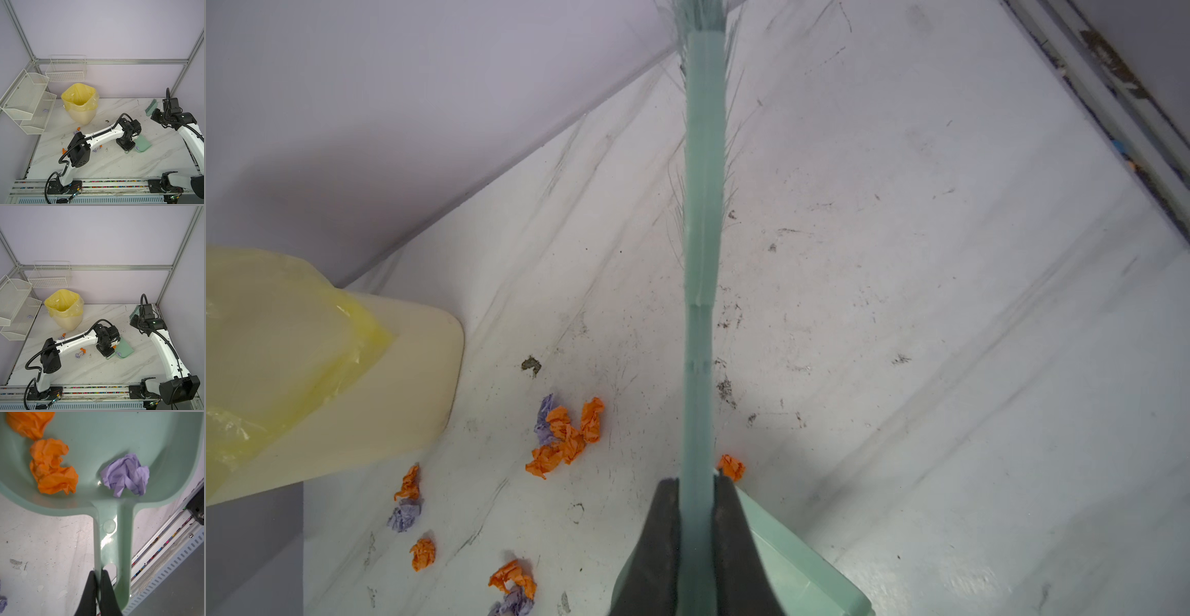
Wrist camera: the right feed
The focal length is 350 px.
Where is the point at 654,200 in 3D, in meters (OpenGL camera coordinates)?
(-0.044, 0.108, -0.407)

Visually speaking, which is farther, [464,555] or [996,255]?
[464,555]

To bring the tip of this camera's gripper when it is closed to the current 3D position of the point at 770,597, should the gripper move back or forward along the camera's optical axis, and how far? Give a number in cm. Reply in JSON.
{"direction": "back", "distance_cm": 3.5}

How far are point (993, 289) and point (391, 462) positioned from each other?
0.757 m

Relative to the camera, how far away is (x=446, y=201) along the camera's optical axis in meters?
0.559

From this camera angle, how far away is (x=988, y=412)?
0.265 m

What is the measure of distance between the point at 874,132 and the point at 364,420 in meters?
0.601

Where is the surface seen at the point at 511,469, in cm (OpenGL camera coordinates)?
(-22.1, -19.7, -42.4)

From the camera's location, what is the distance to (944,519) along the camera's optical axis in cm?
26.4

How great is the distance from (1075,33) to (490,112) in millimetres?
623

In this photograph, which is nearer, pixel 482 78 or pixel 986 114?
pixel 986 114

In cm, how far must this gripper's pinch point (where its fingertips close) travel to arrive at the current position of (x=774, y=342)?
25.1

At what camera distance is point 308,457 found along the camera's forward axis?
343 mm

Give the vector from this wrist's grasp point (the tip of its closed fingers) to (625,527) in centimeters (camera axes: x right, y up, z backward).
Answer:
(-6.9, -17.3, -26.4)

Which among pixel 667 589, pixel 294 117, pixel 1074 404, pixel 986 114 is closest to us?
pixel 667 589

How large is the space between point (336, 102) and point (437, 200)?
6.81 inches

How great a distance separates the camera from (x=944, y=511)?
0.871 feet

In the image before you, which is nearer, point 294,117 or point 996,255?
point 996,255

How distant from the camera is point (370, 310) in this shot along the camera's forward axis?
38.1cm

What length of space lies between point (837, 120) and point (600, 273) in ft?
0.977

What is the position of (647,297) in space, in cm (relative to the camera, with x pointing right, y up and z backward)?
(-5.0, 0.1, -39.0)

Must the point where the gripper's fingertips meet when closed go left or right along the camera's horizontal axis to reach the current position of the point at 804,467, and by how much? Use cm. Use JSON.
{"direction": "right", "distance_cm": 10.0}

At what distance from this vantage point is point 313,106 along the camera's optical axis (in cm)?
38.4

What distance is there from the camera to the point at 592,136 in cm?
45.7

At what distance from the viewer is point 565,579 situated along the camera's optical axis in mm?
375

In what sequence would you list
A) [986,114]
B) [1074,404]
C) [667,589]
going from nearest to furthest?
1. [667,589]
2. [1074,404]
3. [986,114]

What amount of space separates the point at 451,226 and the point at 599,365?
0.349m
